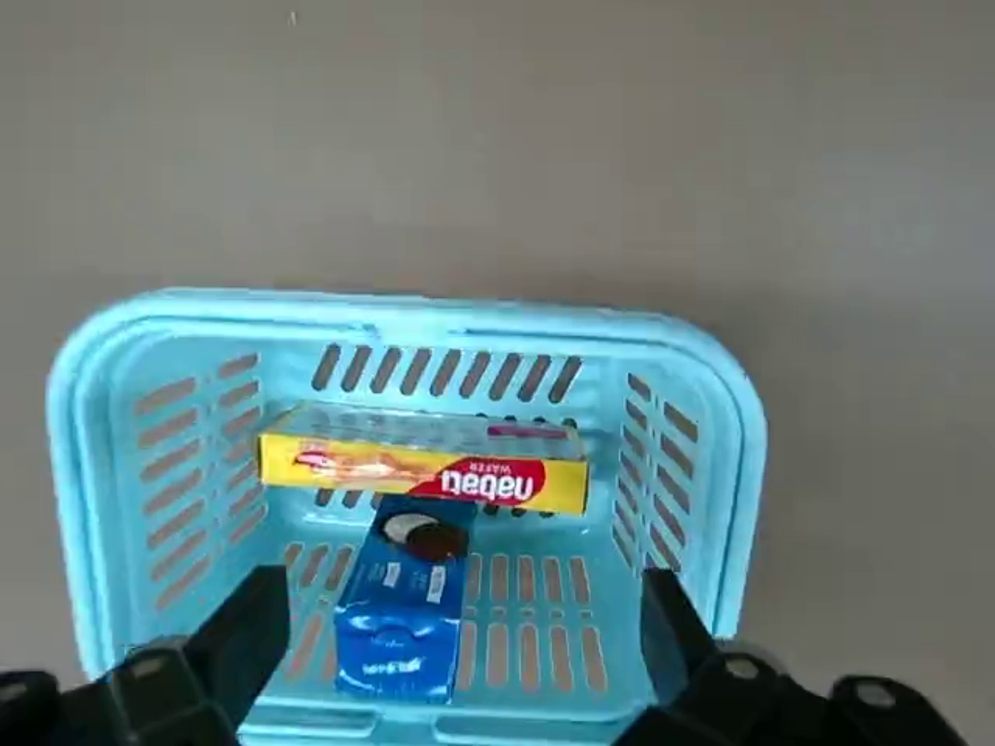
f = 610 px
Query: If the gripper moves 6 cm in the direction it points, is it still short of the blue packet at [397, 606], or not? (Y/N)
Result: Y
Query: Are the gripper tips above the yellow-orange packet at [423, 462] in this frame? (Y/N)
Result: N
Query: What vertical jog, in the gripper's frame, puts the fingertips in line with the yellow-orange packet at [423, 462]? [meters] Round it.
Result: down by 0.02 m
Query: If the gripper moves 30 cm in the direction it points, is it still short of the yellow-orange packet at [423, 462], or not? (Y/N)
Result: N
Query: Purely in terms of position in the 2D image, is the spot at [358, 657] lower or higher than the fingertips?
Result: lower
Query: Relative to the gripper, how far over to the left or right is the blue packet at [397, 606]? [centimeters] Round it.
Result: left by 4 cm
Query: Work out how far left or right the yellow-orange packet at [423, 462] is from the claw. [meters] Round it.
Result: left by 0.04 m
